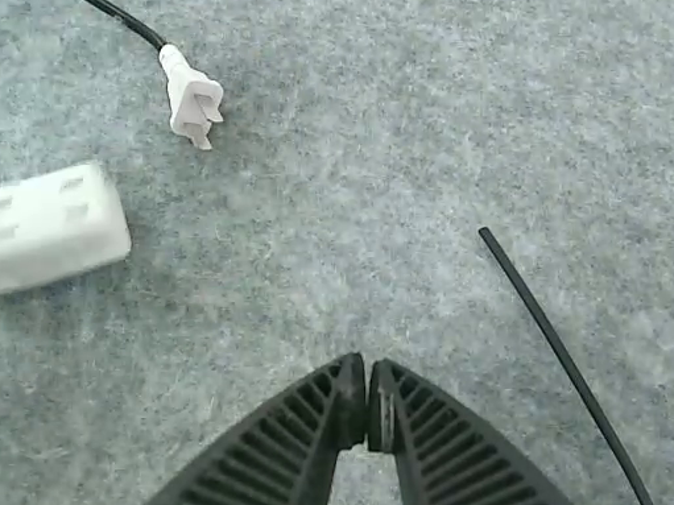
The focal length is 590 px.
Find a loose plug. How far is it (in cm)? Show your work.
Position in the image: (193, 99)
Edges: (169, 100), (223, 91)
Apparent span = √((223 − 169)² + (100 − 91)²) = 55 px
Real span ≈ 2.0 cm
Distance from the camera = focal length × real span / apparent span = 590 × 2.0 / 55 = 21.5 cm
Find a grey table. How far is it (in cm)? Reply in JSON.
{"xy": [505, 112], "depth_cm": 26.3}
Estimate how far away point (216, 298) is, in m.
0.21
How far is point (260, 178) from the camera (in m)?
0.23
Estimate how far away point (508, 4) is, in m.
0.29
